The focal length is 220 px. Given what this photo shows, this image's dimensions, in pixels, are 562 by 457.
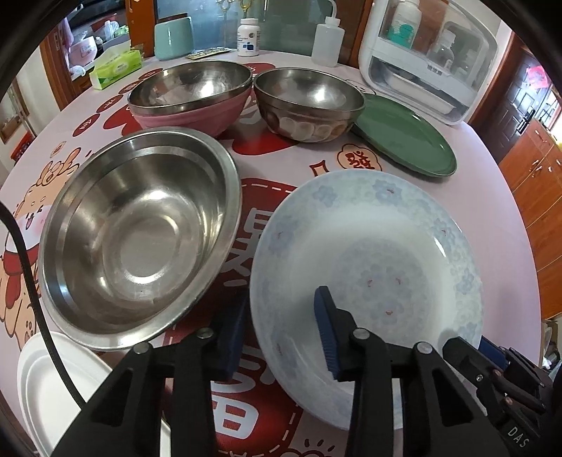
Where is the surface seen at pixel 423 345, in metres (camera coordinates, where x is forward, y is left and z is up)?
(0.063, -0.056, -0.042)

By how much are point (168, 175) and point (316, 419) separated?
0.652ft

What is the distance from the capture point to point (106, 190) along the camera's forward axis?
0.426 ft

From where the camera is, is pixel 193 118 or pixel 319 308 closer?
pixel 319 308

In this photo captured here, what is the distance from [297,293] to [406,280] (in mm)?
83

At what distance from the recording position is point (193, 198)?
0.15 metres

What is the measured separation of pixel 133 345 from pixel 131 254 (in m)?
0.09

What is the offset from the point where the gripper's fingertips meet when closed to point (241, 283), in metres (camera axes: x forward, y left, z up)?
(0.005, 0.025, 0.005)

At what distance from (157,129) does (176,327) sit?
0.14m

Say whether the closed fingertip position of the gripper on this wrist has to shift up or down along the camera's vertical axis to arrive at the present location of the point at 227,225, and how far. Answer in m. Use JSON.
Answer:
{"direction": "up", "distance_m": 0.040}

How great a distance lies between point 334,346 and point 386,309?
0.245 feet

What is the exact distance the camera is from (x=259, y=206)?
0.16 meters

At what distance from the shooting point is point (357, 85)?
321 millimetres

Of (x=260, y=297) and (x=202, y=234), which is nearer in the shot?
(x=260, y=297)

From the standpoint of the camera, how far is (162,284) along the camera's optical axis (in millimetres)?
129

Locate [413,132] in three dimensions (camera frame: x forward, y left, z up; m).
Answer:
(0.246, -0.198, 0.156)

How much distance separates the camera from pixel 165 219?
15.1 cm

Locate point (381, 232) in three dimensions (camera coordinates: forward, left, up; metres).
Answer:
(0.153, -0.078, 0.005)

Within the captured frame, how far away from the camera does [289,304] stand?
0.12 metres

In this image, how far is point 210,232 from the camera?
128 millimetres

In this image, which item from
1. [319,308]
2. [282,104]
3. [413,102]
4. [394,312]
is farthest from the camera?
[413,102]

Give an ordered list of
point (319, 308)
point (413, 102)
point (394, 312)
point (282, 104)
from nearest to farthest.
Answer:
point (319, 308) < point (394, 312) < point (282, 104) < point (413, 102)

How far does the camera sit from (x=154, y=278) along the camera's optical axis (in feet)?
0.43

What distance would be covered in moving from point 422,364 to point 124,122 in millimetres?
381

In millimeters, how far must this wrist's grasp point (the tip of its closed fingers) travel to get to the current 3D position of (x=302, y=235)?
41

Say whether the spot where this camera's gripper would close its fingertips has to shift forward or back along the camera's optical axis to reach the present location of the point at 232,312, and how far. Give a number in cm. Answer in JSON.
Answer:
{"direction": "back", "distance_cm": 3.7}

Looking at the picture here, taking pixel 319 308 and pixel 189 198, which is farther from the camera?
pixel 189 198
